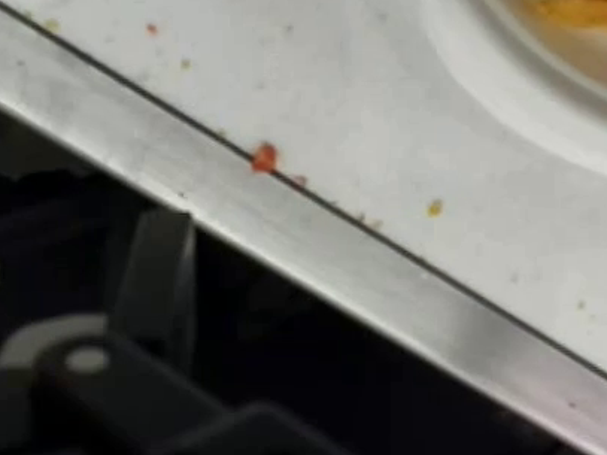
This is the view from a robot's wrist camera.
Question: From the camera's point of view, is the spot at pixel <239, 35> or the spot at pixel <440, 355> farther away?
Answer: spot at pixel <440, 355>

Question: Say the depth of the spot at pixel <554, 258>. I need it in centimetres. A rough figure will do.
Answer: 22

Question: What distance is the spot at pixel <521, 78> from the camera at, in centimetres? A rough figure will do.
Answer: 18

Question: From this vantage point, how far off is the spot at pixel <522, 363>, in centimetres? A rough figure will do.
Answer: 23

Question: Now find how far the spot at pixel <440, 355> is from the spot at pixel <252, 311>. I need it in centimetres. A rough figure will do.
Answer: 4

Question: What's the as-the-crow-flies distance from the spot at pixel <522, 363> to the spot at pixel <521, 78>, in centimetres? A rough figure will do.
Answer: 7

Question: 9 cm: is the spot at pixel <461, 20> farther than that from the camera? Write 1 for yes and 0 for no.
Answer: 1

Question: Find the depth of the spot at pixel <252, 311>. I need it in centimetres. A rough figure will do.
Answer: 23

